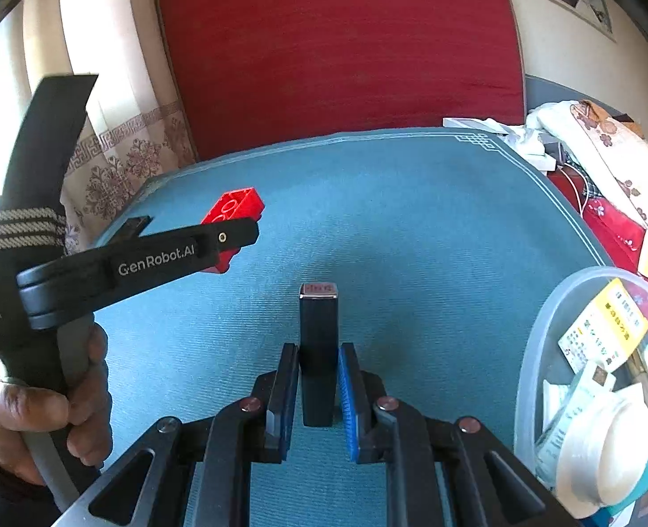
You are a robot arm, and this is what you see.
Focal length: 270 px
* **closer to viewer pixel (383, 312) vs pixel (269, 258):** Pixel (383, 312).
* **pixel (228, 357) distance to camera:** 18.1cm.
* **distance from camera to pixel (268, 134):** 110.1cm.
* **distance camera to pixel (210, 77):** 91.1cm.
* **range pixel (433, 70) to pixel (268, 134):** 81.5cm.
